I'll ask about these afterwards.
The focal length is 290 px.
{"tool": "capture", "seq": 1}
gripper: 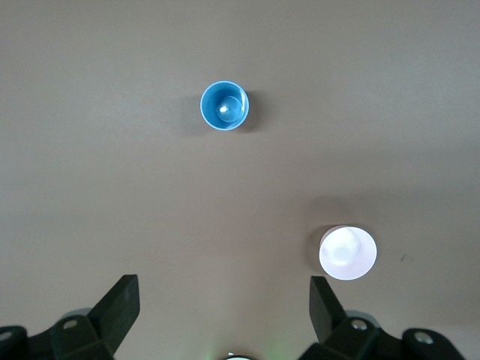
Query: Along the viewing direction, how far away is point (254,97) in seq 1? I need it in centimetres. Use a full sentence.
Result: The distance between the lens and point (254,97) in seq 1 is 58.5 cm.
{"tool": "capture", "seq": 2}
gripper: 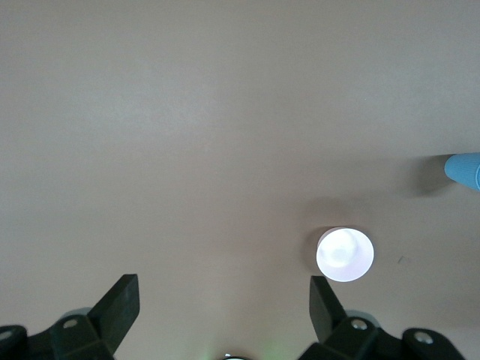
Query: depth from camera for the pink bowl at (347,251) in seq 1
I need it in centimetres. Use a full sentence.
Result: From the lens, the pink bowl at (347,251) in seq 1 is about 63.3 cm away.
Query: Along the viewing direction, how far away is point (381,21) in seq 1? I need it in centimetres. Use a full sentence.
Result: Point (381,21) in seq 1 has a depth from the camera of 54.7 cm.
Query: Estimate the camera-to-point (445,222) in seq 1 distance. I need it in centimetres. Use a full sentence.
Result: The range from the camera to point (445,222) in seq 1 is 61.9 cm.
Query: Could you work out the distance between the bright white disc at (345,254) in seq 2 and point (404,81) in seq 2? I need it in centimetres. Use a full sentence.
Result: Measured in 3D, the distance from the bright white disc at (345,254) in seq 2 to point (404,81) in seq 2 is 37.4 cm.
